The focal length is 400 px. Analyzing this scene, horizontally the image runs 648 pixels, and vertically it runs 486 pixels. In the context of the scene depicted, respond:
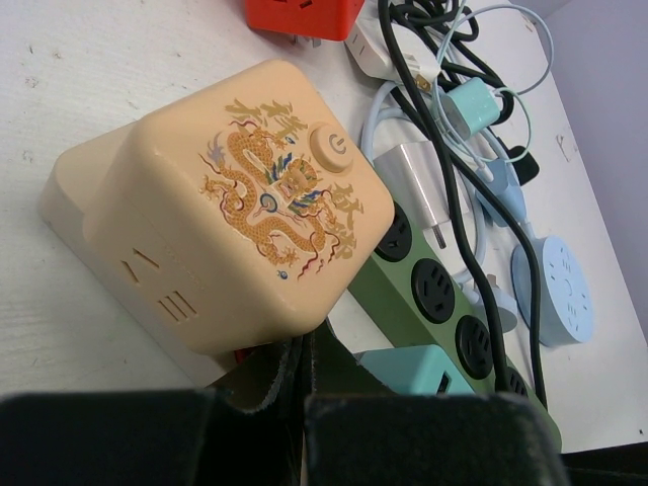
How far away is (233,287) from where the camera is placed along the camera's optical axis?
0.09m

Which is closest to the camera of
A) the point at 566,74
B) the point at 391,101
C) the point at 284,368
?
the point at 284,368

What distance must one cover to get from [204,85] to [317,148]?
4.71 inches

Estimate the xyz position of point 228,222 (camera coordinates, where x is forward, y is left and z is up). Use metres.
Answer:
(0.085, 0.022, 0.005)

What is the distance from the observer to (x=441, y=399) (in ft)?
0.11

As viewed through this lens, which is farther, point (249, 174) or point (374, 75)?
point (374, 75)

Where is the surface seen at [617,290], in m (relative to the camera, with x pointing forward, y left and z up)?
(0.557, -0.409, -0.062)

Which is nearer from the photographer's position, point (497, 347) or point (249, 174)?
point (249, 174)

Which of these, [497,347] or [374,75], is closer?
[497,347]

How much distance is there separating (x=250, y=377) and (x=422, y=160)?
0.662ft

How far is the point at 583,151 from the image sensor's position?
26.77 inches

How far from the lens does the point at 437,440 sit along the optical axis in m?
0.03

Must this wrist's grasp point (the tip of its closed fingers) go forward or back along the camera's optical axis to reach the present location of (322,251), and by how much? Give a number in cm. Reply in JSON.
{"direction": "back", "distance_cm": 5.1}

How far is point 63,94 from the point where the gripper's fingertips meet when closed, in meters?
0.12

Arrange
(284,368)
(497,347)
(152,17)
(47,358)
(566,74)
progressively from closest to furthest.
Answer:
(284,368) → (47,358) → (152,17) → (497,347) → (566,74)

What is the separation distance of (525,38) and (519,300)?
496 millimetres

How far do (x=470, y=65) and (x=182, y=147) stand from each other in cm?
42.6

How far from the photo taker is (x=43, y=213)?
130 mm

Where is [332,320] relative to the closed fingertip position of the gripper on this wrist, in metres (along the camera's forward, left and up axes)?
(0.055, -0.009, -0.014)

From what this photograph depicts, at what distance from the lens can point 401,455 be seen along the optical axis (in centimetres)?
3.0

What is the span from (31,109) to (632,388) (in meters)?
0.62

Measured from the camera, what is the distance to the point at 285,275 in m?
0.09

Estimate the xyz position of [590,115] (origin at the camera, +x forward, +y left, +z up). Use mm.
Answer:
(674, -449, 225)

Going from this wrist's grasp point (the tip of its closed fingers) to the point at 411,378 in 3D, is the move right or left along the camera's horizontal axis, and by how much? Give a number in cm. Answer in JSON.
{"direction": "right", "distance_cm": 3.4}

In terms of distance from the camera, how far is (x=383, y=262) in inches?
7.91

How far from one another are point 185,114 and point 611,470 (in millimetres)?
165

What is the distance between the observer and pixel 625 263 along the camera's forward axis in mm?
635
